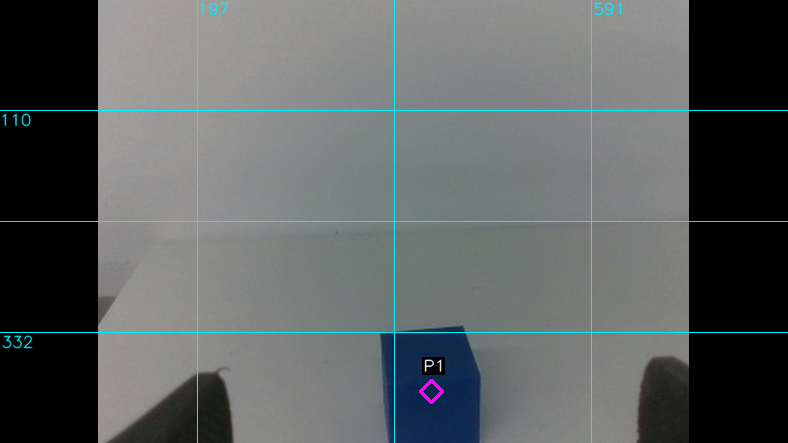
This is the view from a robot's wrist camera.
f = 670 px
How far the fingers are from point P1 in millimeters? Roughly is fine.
241
